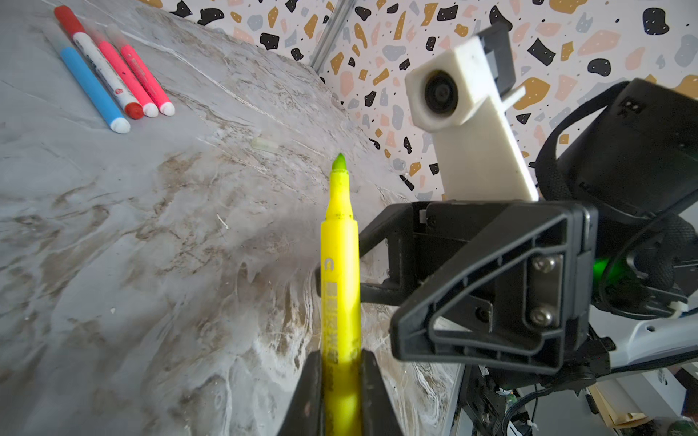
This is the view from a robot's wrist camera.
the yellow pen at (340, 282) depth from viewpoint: 3.6 in
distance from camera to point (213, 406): 6.7 in
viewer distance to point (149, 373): 6.3 in
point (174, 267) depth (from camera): 8.0 in
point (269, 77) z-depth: 19.9 in
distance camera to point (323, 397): 2.8 in
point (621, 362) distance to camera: 10.5 in
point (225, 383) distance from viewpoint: 7.2 in
